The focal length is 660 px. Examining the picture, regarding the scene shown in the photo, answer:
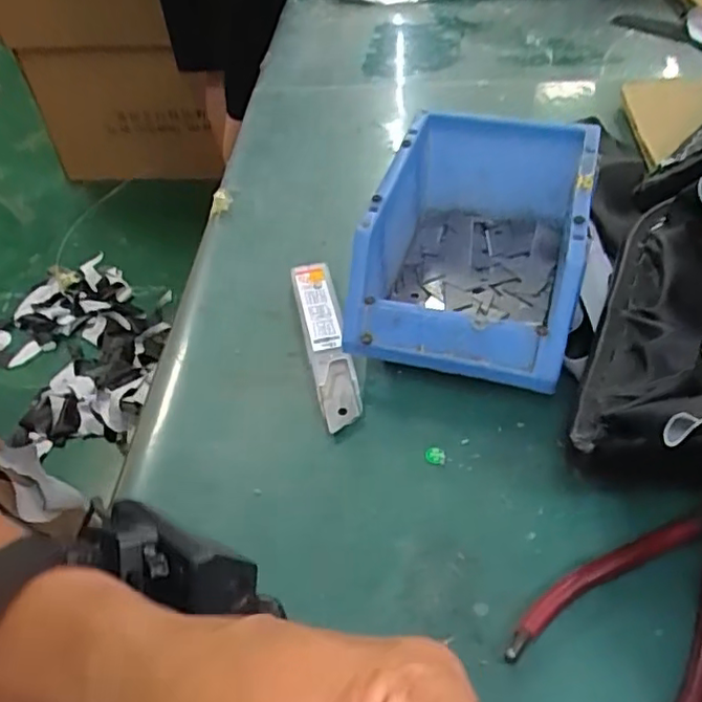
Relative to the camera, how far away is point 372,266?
371 mm

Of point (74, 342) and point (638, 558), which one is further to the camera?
point (74, 342)

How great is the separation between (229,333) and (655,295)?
0.809 ft

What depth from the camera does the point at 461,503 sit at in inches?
12.72

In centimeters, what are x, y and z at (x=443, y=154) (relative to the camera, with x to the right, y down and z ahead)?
(6.2, -13.1, 43.9)

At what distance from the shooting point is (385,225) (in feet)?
1.264

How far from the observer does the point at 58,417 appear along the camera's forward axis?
1265mm

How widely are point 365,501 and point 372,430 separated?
45mm

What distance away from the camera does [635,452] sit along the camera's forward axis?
0.289m

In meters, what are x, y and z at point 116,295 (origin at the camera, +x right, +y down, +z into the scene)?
(-0.527, -0.124, 1.482)

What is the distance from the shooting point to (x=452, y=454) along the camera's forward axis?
34.2cm

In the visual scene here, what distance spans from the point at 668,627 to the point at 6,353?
1.449 metres

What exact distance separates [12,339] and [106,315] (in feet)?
0.710

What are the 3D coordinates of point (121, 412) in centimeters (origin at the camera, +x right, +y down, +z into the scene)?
(-41.3, 11.0, 118.1)

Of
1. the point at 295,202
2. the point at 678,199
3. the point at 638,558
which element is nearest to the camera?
the point at 638,558

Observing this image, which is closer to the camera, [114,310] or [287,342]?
[287,342]

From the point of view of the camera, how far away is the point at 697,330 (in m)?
0.308

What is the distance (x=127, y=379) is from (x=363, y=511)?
103.9 cm

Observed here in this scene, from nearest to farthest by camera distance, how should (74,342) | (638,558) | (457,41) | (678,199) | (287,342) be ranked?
(638,558), (678,199), (287,342), (457,41), (74,342)

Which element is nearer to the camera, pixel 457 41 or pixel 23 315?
pixel 457 41

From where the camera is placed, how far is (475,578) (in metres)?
0.300

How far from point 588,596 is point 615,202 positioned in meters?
0.269

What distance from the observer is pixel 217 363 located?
0.402 meters
